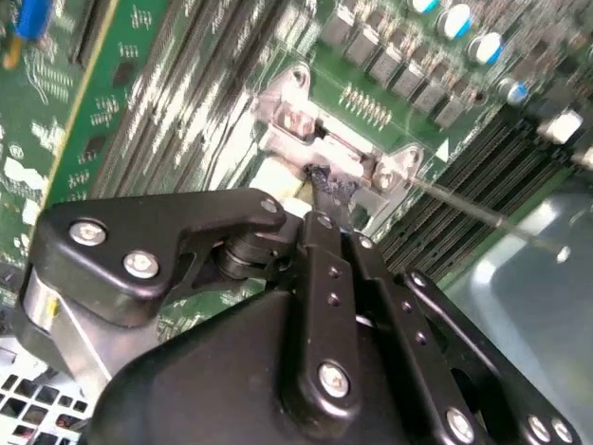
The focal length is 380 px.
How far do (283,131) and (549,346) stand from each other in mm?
127

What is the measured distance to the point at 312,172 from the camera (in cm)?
14.9

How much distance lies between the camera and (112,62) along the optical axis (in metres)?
0.113

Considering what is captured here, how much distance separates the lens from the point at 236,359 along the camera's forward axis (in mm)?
65

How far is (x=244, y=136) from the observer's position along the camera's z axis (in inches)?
5.82

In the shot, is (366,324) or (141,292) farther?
(366,324)

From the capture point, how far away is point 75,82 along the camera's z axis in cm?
13.9

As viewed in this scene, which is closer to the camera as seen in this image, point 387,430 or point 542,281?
point 387,430

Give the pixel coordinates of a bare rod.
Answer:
(485, 216)

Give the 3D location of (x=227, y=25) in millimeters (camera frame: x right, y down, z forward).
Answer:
(-24, -67, 127)

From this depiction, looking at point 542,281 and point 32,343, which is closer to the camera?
point 32,343

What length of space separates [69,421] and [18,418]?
0.091 ft

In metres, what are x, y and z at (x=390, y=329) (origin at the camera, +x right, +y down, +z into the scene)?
(0.021, 0.024, 0.086)

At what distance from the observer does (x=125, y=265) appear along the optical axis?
0.067m

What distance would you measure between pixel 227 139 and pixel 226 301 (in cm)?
8.9

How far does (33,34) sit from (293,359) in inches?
5.43

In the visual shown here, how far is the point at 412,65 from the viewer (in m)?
0.131

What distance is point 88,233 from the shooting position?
0.069 metres
